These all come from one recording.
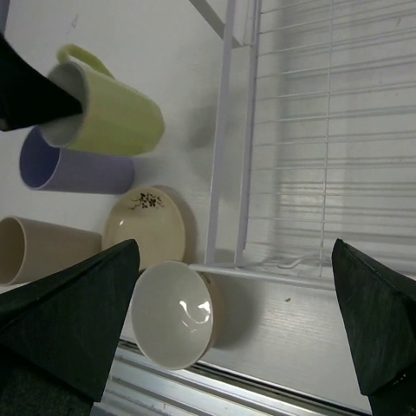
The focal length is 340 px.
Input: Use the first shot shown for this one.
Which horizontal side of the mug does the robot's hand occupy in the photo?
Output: right
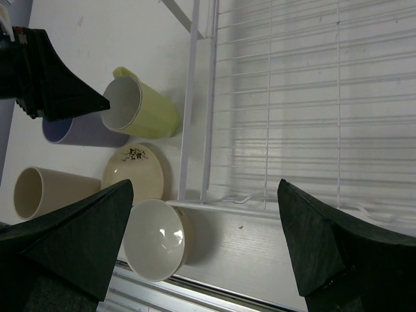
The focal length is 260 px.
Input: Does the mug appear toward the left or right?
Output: left
